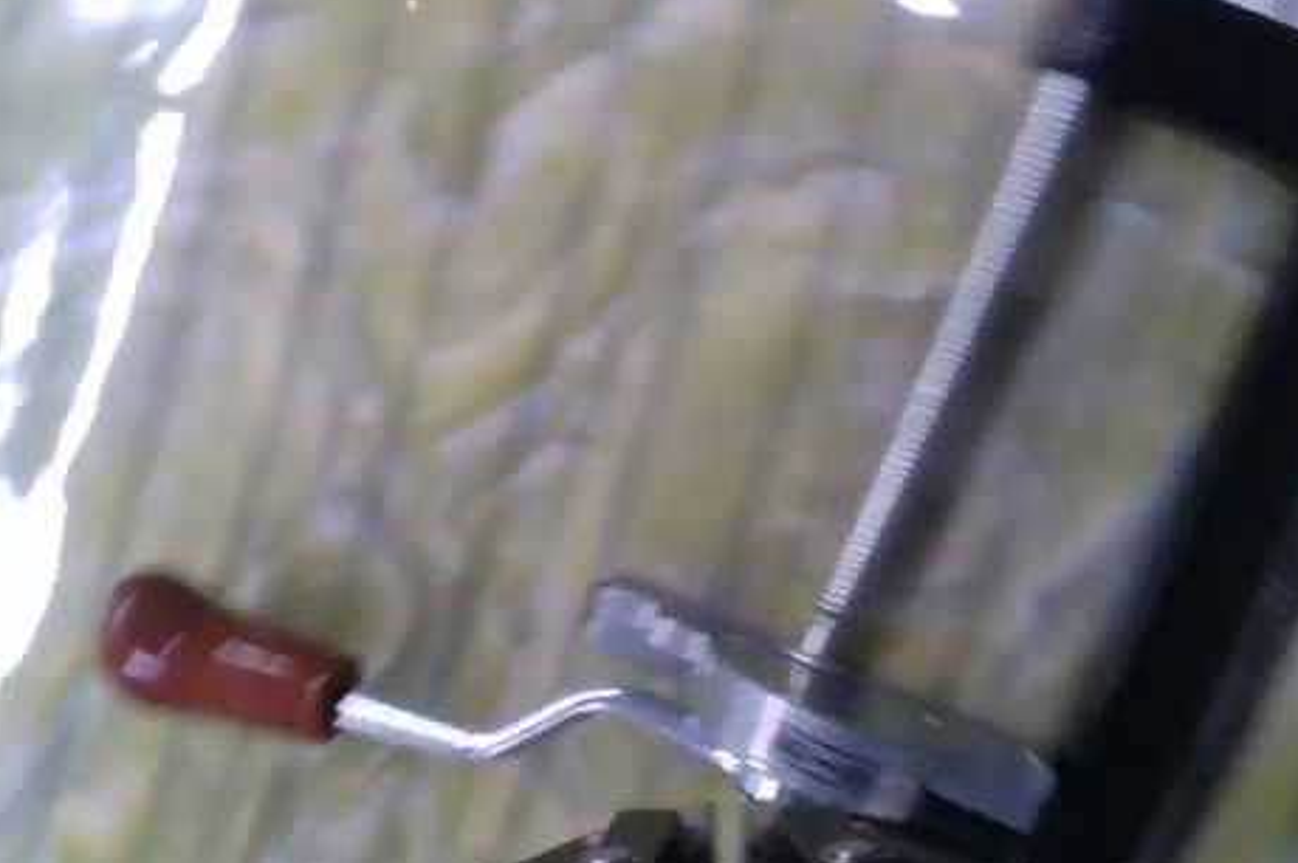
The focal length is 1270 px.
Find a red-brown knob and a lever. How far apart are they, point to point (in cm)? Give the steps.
Red-brown knob: at (210, 658), depth: about 38.3 cm
Lever: at (390, 720), depth: about 39.7 cm
Offset across the image: about 5.4 cm
Depth offset = 39.7 - 38.3 = 1.4 cm
Total distance = sqrt(offset across the image^2 + depth offset^2) = sqrt(5.4^2 + 1.4^2) = 5.6 cm
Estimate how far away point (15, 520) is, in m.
0.440
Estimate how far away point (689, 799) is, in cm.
43.1
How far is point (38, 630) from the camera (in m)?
0.443
